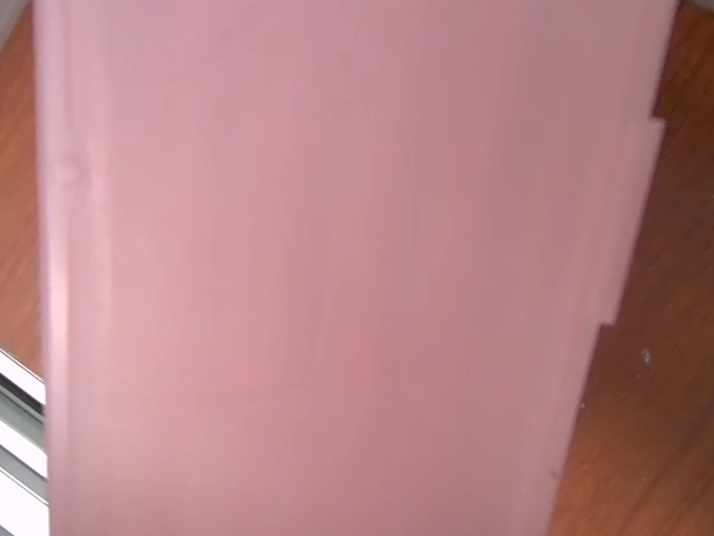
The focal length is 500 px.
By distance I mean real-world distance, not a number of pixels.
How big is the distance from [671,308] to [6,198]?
283 millimetres

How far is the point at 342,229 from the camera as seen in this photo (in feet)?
0.210

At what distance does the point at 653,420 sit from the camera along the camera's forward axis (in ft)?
0.731

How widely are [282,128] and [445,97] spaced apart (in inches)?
0.81

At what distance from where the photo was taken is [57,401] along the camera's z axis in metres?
0.061

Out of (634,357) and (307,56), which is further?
(634,357)

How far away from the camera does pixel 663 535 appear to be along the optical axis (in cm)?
22.3

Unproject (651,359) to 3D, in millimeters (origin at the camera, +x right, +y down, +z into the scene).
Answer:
(121, 36, 223)

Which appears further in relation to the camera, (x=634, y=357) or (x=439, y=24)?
(x=634, y=357)

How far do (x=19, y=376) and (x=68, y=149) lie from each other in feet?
0.638

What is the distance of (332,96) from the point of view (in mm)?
62

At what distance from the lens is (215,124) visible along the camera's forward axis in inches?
2.34

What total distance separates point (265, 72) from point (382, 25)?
1.5cm

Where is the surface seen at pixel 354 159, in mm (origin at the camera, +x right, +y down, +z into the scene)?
(-1, -12, 63)

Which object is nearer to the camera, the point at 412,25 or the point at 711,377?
the point at 412,25

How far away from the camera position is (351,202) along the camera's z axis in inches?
2.51

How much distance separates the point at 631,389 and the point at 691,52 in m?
0.128

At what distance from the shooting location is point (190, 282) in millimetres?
61

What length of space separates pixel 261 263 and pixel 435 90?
2.9 cm

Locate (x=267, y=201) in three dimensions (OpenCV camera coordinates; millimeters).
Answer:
(-11, -8, 62)

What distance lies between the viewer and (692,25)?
0.224 m
